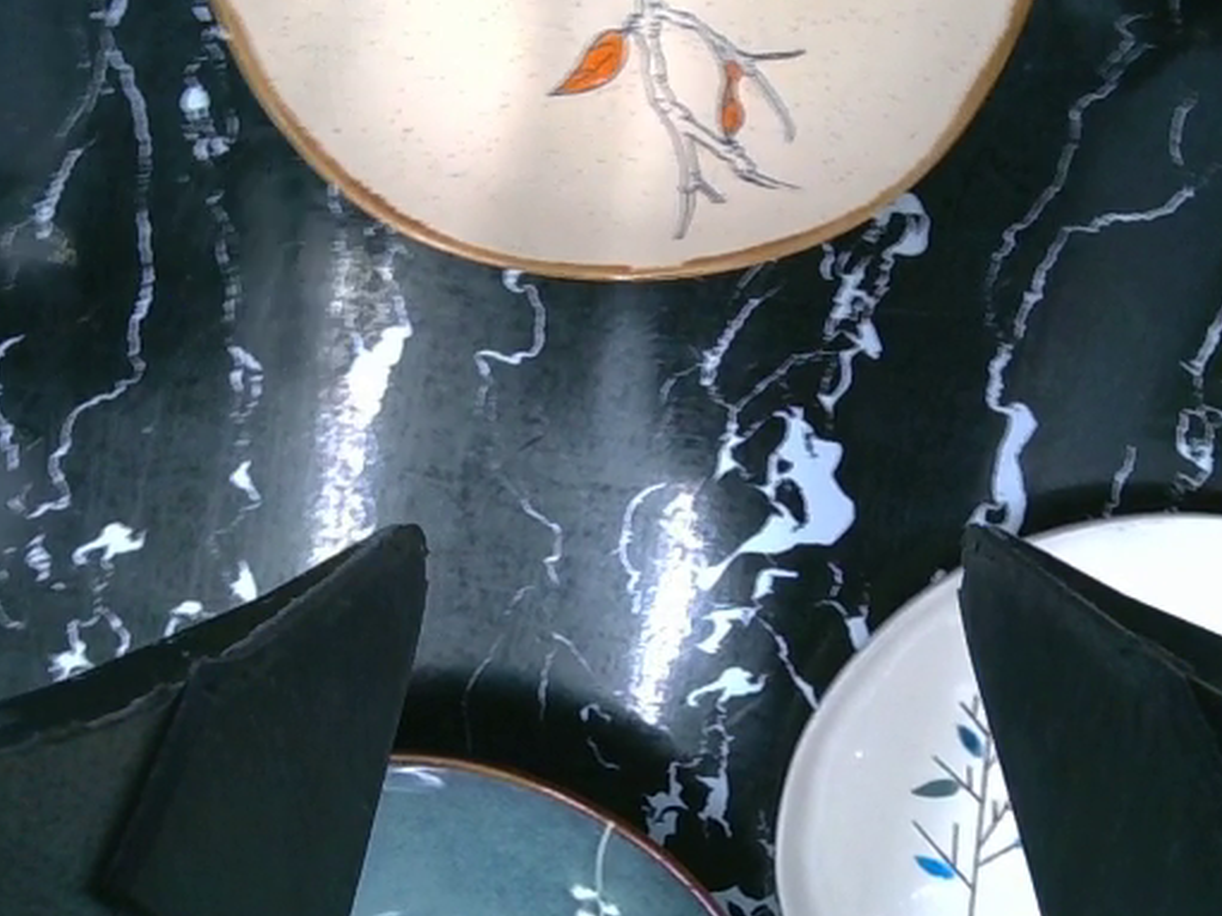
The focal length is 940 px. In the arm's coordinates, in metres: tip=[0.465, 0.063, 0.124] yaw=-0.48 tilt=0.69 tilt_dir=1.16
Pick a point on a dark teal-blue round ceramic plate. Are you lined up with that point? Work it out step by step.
Dark teal-blue round ceramic plate: pixel (493, 886)
Spot straight below the gripper: (716, 421)
Error right in the picture ≈ -0.069 m
Error up in the picture ≈ -0.146 m
Picture right, in the arm's axes = (cos(yaw), sin(yaw)) = (cos(-0.48), sin(-0.48)) = (0.887, -0.462)
Picture up, in the arm's axes = (-sin(yaw), cos(yaw)) = (0.462, 0.887)
Move = error right * picture right + error up * picture up = -0.069 * (0.887, -0.462) + (-0.146) * (0.462, 0.887) = (-0.129, -0.098) m
Goal = tip + move = (0.465, 0.063) + (-0.129, -0.098) = (0.336, -0.035) m
Length of the move = sqrt((-0.129)^2 + (-0.098)^2) = 0.162 m
Lined up (within 0.02 m)? 0.162 >= 0.02, so no
